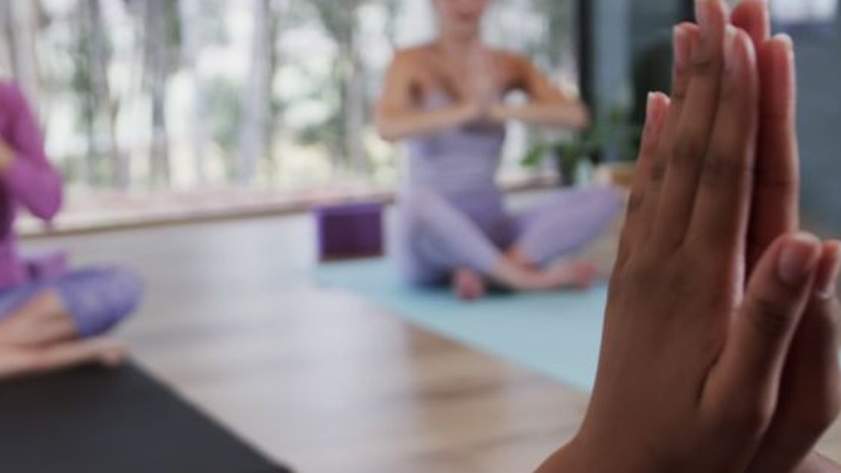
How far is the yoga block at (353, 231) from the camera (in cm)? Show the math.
Opposite edges: (316, 232), (384, 232)
Physical size ~ 18.4 cm
Size in the image = 384 - 316 = 68 px
Focal length ~ 1540 px
Depth = focal length * physical size / size in the image = 1540 * 18.4 / 68 = 416.7 cm
